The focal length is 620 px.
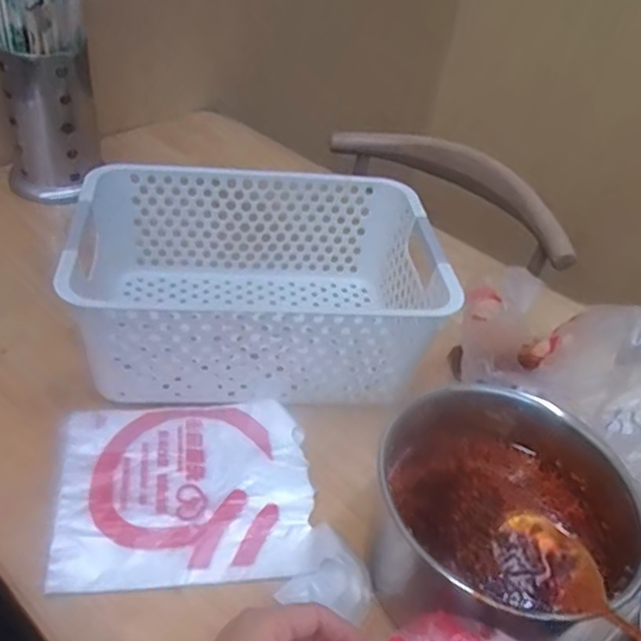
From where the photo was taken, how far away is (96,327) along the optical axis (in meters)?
0.45

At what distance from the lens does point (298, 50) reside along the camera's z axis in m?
1.16

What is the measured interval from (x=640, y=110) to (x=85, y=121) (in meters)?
1.10

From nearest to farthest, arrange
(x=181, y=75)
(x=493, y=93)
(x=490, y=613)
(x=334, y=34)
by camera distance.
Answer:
(x=490, y=613), (x=181, y=75), (x=334, y=34), (x=493, y=93)

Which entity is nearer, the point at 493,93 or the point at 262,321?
the point at 262,321

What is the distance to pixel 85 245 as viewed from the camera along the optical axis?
0.49 meters

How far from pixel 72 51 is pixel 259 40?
525 millimetres

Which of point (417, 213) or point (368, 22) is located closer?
point (417, 213)

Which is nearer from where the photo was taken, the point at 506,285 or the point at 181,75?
the point at 506,285

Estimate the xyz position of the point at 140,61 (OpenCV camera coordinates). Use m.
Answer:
(-0.266, -0.381, 0.907)

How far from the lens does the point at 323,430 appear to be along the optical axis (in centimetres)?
50.0

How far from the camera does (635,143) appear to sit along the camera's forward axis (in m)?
1.31

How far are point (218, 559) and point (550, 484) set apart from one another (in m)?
0.23

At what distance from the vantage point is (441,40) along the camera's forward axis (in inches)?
51.38

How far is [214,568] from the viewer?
40.7cm

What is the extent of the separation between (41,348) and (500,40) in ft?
3.79

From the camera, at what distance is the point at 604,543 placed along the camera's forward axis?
40.7cm

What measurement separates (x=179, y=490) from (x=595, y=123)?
1230mm

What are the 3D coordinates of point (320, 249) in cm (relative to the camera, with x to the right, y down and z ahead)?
(-0.1, -7.3, 64.4)

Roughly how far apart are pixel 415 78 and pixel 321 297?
85.9cm

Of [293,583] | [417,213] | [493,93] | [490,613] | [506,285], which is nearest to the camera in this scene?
[490,613]

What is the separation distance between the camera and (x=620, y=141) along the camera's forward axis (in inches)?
51.99

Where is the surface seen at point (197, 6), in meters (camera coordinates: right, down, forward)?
(-0.190, -0.482, 0.952)
